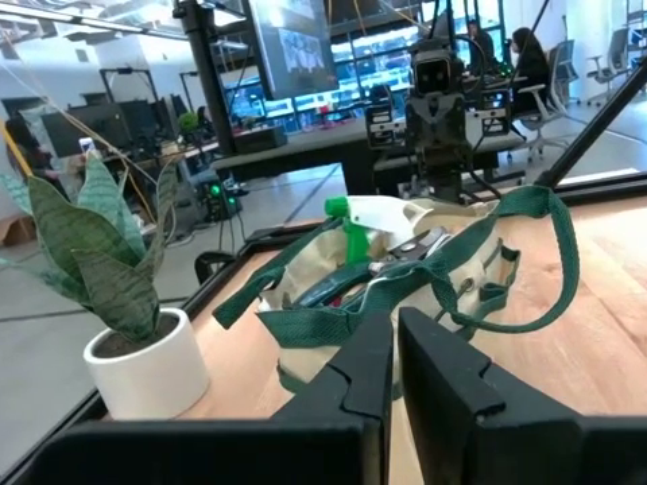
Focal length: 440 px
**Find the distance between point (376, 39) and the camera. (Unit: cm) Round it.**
The camera sees point (376, 39) at a depth of 369 cm.

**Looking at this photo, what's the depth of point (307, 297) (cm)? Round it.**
From the lens, point (307, 297) is about 27 cm away.

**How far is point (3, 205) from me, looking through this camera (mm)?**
The camera sees point (3, 205) at a depth of 5689 mm.

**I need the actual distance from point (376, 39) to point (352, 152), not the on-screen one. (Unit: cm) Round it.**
From point (376, 39) to point (352, 152) it is 304 cm.

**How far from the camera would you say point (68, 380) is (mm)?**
The camera sees point (68, 380) at a depth of 2380 mm.

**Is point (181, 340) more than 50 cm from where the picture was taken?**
no

